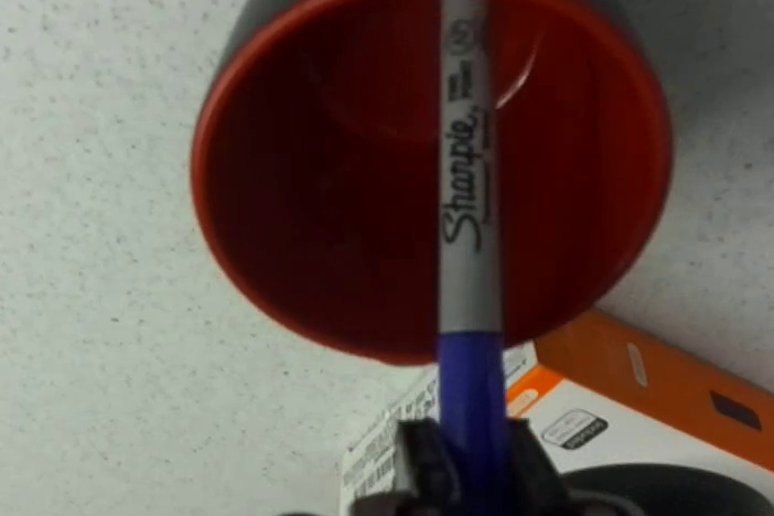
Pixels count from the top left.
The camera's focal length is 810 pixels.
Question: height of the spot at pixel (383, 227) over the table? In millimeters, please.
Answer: It's 43 millimetres up.

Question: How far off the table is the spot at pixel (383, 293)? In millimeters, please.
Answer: Its height is 68 millimetres.

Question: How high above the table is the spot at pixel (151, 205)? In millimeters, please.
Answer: It's 0 millimetres up.

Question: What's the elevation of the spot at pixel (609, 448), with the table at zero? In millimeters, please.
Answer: It's 43 millimetres up.

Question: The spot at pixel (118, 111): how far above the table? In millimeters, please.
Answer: Its height is 0 millimetres.

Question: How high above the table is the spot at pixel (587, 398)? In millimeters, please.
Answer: Its height is 43 millimetres.

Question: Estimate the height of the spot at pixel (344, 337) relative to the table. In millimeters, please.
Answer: It's 85 millimetres up.

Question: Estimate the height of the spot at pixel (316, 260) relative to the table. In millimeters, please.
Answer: It's 65 millimetres up.

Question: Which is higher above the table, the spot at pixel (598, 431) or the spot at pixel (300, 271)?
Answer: The spot at pixel (300, 271) is higher.

